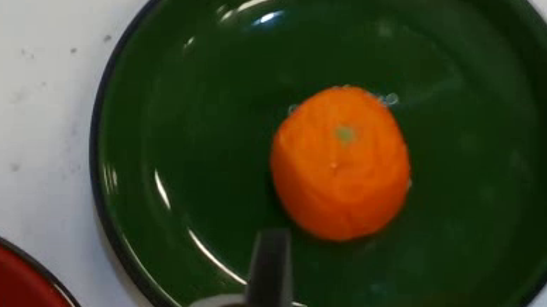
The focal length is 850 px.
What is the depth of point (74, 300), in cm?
35.2
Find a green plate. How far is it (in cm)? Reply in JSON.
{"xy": [488, 47], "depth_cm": 42.7}
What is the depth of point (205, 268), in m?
0.382
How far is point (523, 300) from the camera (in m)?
0.354
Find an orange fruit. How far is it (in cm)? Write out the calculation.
Position in the image: (340, 161)
Endpoints: (308, 98), (372, 235)
Span in pixels = √((372 − 308)² + (235 − 98)²) = 151 px
Real span ≈ 6.7 cm
Distance = focal length × real span ÷ span in pixels = 850 × 6.7 ÷ 151 = 37.7 cm
